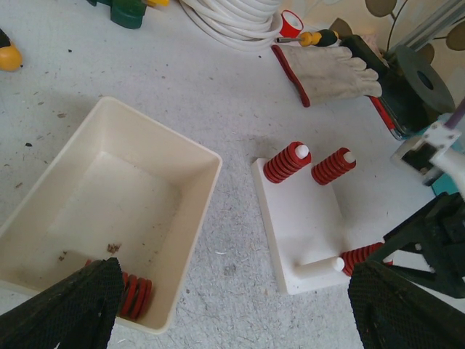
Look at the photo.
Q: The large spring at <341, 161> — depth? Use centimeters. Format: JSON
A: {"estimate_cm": 35}
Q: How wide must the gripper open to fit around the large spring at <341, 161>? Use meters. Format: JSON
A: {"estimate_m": 0.03}
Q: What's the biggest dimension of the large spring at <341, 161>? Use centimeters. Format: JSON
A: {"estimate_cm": 6}
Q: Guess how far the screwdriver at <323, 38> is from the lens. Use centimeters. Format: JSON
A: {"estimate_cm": 57}
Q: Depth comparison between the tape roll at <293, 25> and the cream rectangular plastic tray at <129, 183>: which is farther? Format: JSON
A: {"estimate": "tape roll"}
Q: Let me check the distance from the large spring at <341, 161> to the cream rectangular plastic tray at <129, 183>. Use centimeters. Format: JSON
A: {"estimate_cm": 25}
